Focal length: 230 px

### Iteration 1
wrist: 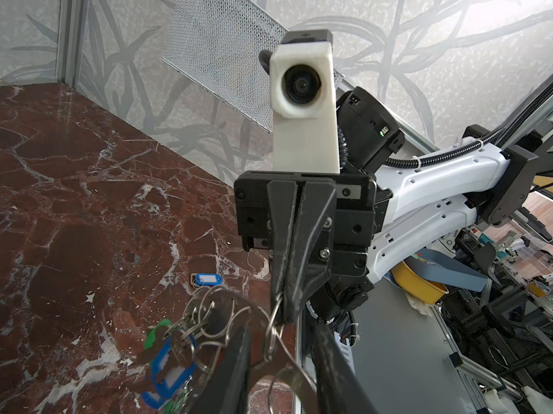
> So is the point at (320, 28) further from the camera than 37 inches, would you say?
No.
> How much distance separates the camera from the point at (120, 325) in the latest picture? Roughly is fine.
12 inches.
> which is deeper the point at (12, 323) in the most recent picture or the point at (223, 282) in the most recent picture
The point at (223, 282) in the most recent picture.

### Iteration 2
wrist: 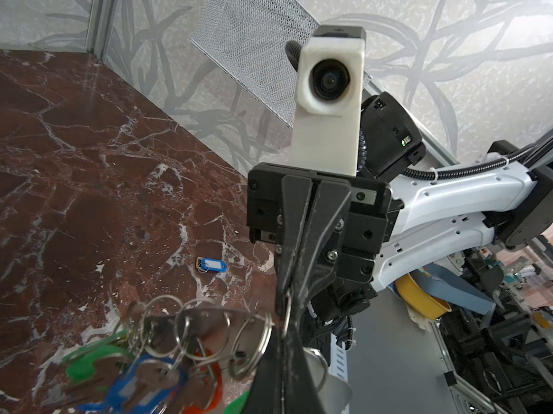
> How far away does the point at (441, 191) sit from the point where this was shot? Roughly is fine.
11 inches.
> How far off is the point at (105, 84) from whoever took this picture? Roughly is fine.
22 inches.
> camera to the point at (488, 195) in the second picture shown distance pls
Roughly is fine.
11 inches.
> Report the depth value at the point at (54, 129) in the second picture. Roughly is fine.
16 inches.

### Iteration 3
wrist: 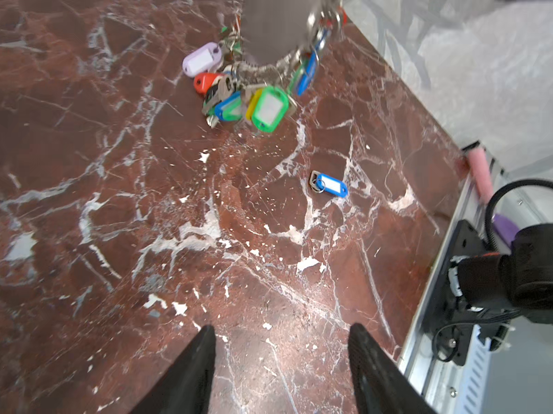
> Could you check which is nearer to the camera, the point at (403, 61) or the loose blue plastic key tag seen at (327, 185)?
The loose blue plastic key tag seen at (327, 185).
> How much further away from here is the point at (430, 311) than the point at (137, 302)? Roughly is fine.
4 inches.
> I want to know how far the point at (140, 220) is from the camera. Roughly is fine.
9 inches.

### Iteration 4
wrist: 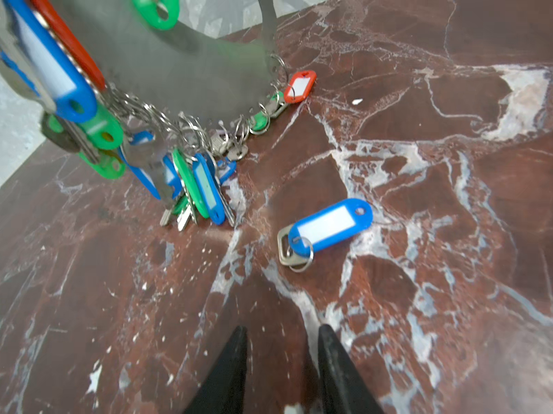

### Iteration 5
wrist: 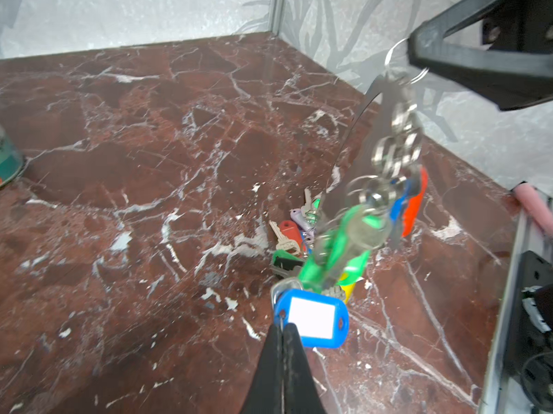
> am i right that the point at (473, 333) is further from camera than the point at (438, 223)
No.
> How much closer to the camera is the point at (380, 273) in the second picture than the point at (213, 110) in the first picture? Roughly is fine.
10 inches.
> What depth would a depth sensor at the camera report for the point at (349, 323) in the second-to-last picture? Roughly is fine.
4 inches.
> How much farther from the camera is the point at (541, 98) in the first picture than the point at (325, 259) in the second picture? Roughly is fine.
15 inches.
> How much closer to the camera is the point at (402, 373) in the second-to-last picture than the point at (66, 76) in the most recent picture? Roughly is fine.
11 inches.
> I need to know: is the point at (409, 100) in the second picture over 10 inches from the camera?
Yes.
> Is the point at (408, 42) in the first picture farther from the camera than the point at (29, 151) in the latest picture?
Yes.
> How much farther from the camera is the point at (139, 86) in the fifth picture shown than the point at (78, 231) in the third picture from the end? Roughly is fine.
8 inches.
